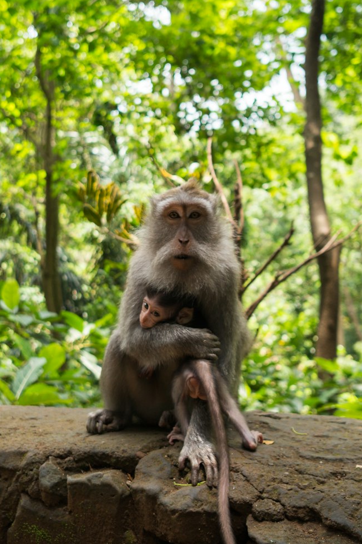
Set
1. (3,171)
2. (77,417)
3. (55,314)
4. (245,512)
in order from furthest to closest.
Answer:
(3,171) > (55,314) > (77,417) > (245,512)

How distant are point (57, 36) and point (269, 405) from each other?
4.39m

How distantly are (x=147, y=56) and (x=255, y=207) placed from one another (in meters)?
12.8

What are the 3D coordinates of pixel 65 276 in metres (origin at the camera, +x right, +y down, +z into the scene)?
(-2.41, 0.10, 12.67)

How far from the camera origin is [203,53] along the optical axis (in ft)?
22.7

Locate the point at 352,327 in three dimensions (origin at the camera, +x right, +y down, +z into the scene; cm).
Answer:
(621, 200, 2275)

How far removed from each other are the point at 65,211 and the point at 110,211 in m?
8.92

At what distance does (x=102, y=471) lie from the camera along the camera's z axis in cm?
261

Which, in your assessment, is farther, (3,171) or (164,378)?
(3,171)

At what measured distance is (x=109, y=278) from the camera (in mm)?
11199

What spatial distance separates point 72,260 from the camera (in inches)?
553

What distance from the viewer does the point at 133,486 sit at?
97.0 inches

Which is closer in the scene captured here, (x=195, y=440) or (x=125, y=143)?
(x=195, y=440)

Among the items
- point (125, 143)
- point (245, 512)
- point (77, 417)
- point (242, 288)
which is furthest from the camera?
point (125, 143)

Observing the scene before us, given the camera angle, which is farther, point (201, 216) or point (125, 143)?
point (125, 143)

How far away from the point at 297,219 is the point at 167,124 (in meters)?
14.9

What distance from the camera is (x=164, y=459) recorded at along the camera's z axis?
2.65 m

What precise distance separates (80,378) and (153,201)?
184 centimetres

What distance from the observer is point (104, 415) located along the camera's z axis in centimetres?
306

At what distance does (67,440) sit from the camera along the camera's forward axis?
9.45 ft

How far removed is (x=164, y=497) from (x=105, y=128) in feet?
23.3

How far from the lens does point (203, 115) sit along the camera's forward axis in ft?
23.3

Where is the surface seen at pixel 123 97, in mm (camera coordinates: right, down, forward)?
(-790, -2393, 8302)
